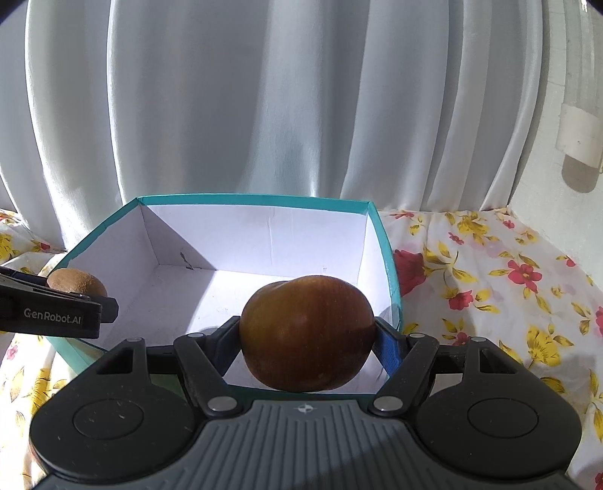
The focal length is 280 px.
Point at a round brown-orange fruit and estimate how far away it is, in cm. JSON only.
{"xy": [306, 331], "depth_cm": 10.4}
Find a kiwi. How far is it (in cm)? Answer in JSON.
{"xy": [78, 282], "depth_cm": 15.1}
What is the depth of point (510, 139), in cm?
39.7
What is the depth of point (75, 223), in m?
0.358
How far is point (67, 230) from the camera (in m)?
0.380
